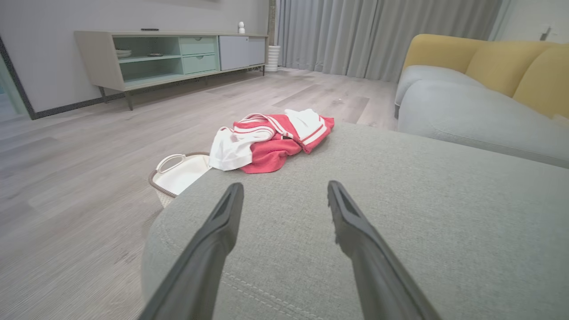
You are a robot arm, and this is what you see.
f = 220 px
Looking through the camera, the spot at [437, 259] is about 214 mm away.
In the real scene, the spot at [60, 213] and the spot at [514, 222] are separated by 1150 mm, point to point.
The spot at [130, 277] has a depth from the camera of 545 mm.
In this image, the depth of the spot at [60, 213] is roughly 708 mm.
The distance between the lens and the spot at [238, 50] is 2401 mm.
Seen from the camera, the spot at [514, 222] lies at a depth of 249 mm.
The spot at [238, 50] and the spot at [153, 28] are 844 mm apart.
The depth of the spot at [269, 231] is 244 mm.
